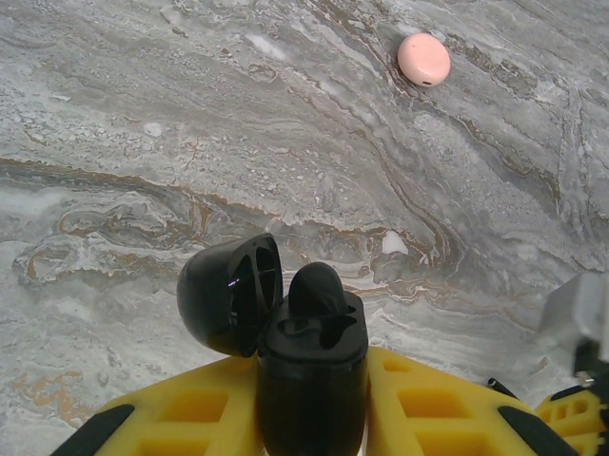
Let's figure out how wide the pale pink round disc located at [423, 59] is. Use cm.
The physical width of the pale pink round disc located at [423, 59] comes out to 4.9cm.
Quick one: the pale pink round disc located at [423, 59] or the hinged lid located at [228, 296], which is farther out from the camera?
Between the hinged lid located at [228, 296] and the pale pink round disc located at [423, 59], the more distant from the lens is the pale pink round disc.
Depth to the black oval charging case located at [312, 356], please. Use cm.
Measured from the camera, the black oval charging case located at [312, 356] is 6.1cm away.
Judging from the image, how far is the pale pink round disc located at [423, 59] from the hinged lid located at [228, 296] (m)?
The actual distance between the pale pink round disc located at [423, 59] and the hinged lid located at [228, 296] is close to 0.320m.
